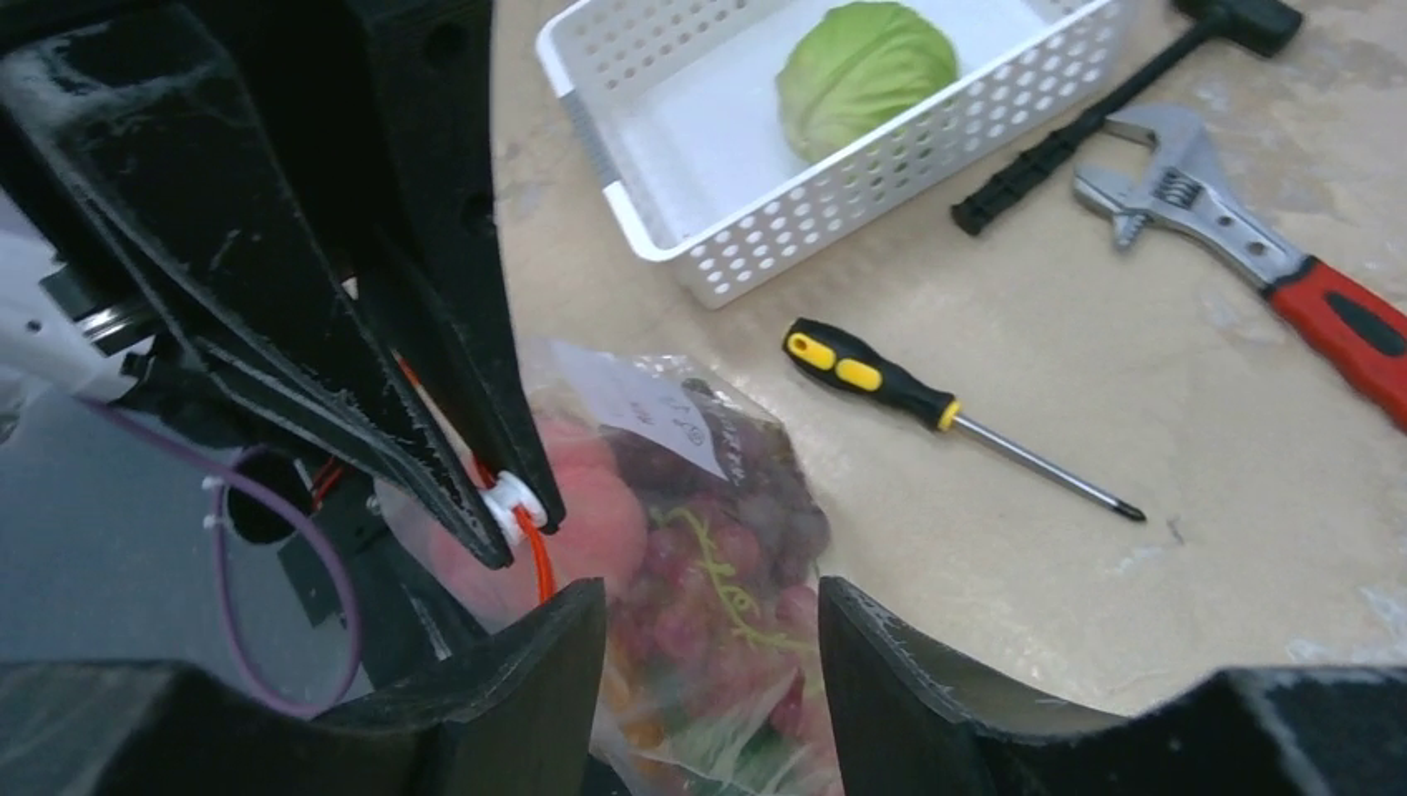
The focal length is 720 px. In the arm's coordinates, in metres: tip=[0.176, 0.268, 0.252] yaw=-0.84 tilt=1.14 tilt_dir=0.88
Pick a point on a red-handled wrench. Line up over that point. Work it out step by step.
Red-handled wrench: pixel (1341, 315)
Where the gripper would land: (853, 647)
Gap right in the picture ≈ 0.238 m
Gap up in the picture ≈ 0.138 m
Picture right, in the arm's axes = (cos(yaw), sin(yaw)) = (cos(-0.84), sin(-0.84)) = (0.667, -0.745)
Picture up, in the arm's axes = (-sin(yaw), cos(yaw)) = (0.745, 0.667)
Move = gap right × picture right + gap up × picture up = 0.238 × (0.667, -0.745) + 0.138 × (0.745, 0.667) = (0.262, -0.085) m
New position = tip + move = (0.176, 0.268) + (0.262, -0.085) = (0.438, 0.183) m
Length of the move = √(0.262² + (-0.085)²) = 0.275 m
Lined up to begin with (within 0.02 m)? 0.275 ≥ 0.02, so no
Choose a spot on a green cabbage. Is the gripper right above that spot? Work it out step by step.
Green cabbage: pixel (871, 62)
Where the gripper would land: (853, 647)
Gap right in the picture ≈ 0.043 m
Gap up in the picture ≈ 0.280 m
Picture right, in the arm's axes = (cos(yaw), sin(yaw)) = (cos(-0.84), sin(-0.84)) = (0.667, -0.745)
Picture up, in the arm's axes = (-sin(yaw), cos(yaw)) = (0.745, 0.667)
Move = gap right × picture right + gap up × picture up = 0.043 × (0.667, -0.745) + 0.280 × (0.745, 0.667) = (0.237, 0.155) m
New position = tip + move = (0.176, 0.268) + (0.237, 0.155) = (0.413, 0.423) m
Length of the move = √(0.237² + 0.155²) = 0.283 m
Lined up (within 0.02 m)? 0.283 ≥ 0.02, so no
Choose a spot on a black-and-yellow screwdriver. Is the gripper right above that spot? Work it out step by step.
Black-and-yellow screwdriver: pixel (828, 352)
Where the gripper would land: (853, 647)
Gap right in the picture ≈ 0.002 m
Gap up in the picture ≈ 0.149 m
Picture right, in the arm's axes = (cos(yaw), sin(yaw)) = (cos(-0.84), sin(-0.84)) = (0.667, -0.745)
Picture up, in the arm's axes = (-sin(yaw), cos(yaw)) = (0.745, 0.667)
Move = gap right × picture right + gap up × picture up = 0.002 × (0.667, -0.745) + 0.149 × (0.745, 0.667) = (0.112, 0.098) m
New position = tip + move = (0.176, 0.268) + (0.112, 0.098) = (0.288, 0.366) m
Length of the move = √(0.112² + 0.098²) = 0.149 m
Lined up (within 0.02 m)? 0.149 ≥ 0.02, so no
